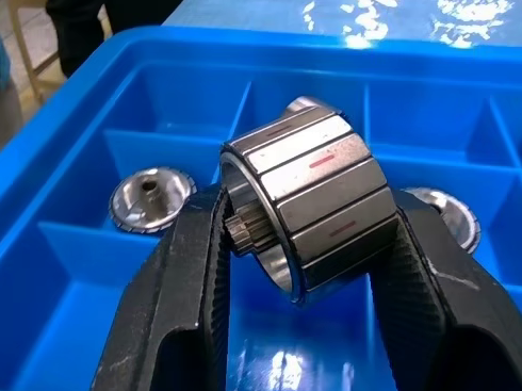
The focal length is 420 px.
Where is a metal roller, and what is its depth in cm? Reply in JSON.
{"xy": [313, 207], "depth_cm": 7.5}
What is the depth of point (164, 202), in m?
0.153
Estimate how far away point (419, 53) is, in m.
0.172
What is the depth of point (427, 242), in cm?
7.2
